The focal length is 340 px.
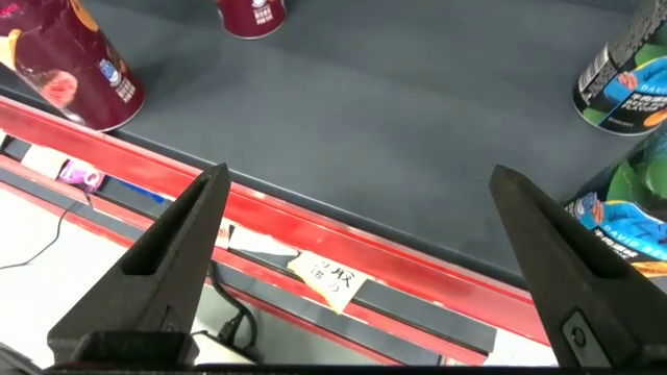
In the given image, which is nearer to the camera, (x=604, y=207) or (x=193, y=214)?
(x=193, y=214)

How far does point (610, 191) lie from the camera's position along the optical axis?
171 mm

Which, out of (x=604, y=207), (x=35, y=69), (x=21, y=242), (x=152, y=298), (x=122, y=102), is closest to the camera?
(x=152, y=298)

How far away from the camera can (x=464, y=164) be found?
9.96 inches

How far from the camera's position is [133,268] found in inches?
2.96

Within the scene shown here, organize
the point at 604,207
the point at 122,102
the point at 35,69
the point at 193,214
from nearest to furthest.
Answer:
the point at 193,214, the point at 604,207, the point at 35,69, the point at 122,102

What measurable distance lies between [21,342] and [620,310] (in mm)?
1538

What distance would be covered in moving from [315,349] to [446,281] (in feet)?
2.91

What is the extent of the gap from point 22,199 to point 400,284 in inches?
62.99

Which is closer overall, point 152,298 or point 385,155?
point 152,298

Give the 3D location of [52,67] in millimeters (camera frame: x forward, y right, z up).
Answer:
(222, -182, 82)

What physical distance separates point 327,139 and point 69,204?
1318 millimetres

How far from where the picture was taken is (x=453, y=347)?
58.7 cm

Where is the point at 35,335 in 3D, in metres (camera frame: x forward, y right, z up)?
(1.098, -0.944, -0.461)

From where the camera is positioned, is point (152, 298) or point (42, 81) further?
point (42, 81)

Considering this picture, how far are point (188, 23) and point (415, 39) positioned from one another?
0.23m

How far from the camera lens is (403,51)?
1.027 ft

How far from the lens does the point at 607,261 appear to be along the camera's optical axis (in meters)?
0.08

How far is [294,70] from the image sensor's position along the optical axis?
0.30 meters

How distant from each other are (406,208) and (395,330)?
1.472 feet

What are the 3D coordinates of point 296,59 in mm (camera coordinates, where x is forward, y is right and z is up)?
(312, -32, 120)

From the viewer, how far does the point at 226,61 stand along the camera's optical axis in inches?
12.36

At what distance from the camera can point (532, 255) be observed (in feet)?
0.31
